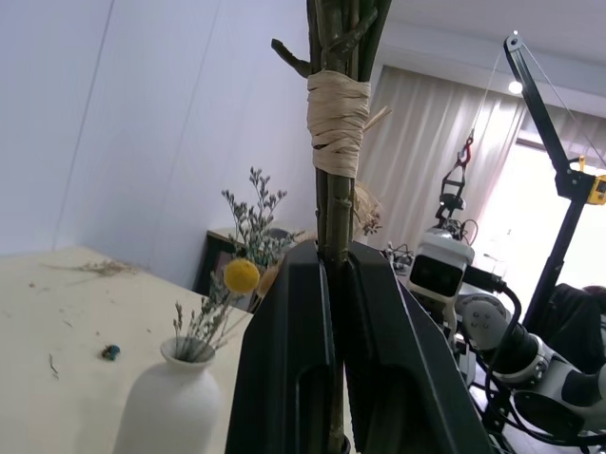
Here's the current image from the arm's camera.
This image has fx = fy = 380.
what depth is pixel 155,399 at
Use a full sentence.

In camera coordinates, pixel 155,399 has a depth of 0.298 m.

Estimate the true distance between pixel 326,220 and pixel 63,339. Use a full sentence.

A straight line from pixel 326,220 to pixel 63,339 would be 0.573 m long.

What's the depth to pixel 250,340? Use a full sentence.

Pixel 250,340 appears at a camera distance of 0.066 m.

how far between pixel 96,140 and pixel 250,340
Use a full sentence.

The distance separating pixel 96,140 and pixel 250,340 is roughly 0.922 m.

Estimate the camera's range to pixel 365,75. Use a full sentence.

The distance from the camera to pixel 365,75 comes out to 0.082 m.

